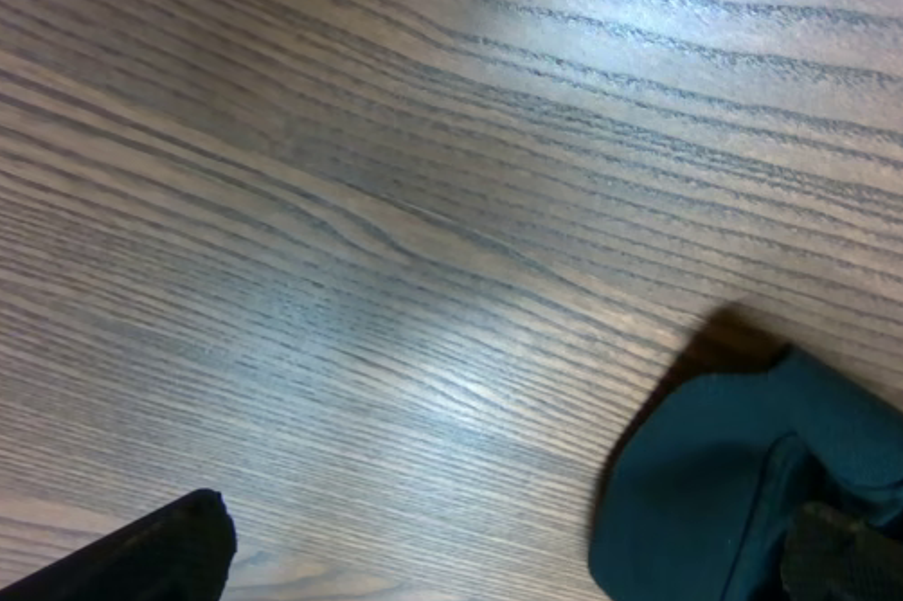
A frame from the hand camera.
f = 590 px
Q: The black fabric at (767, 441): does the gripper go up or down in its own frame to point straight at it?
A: Down.
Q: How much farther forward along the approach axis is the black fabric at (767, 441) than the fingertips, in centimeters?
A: 10.7 cm.
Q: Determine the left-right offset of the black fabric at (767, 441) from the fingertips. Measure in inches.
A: Right: 3.8 in.
